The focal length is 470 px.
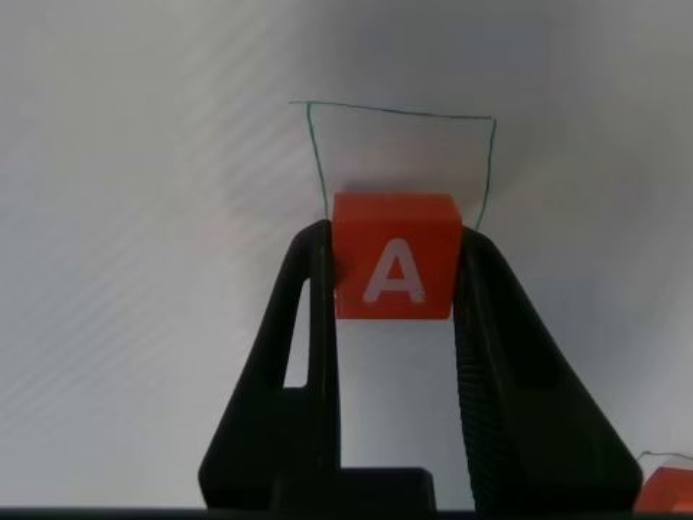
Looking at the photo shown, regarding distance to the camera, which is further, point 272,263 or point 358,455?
point 358,455

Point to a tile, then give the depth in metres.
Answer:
[396, 257], 0.108 metres

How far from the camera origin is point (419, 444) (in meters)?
0.185

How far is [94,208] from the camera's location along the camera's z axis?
13.3 centimetres

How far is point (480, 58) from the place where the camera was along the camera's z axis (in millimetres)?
112

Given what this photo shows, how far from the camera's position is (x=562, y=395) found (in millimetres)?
76

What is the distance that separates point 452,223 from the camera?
104 millimetres

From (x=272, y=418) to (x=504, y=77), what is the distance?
96 millimetres

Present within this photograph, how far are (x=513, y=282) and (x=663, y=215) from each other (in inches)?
2.75

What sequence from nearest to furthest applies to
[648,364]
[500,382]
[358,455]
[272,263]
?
[500,382]
[272,263]
[648,364]
[358,455]

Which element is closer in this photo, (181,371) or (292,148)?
(292,148)

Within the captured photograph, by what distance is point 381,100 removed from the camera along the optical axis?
11.8cm

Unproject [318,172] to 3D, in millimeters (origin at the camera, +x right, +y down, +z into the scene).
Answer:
(-8, -24, 128)

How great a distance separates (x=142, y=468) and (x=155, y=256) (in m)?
0.106

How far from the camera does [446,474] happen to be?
194 millimetres

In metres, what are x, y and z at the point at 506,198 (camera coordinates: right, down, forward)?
(0.045, -0.017, 0.131)

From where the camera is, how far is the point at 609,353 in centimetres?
16.1

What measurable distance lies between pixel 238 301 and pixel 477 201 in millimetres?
79
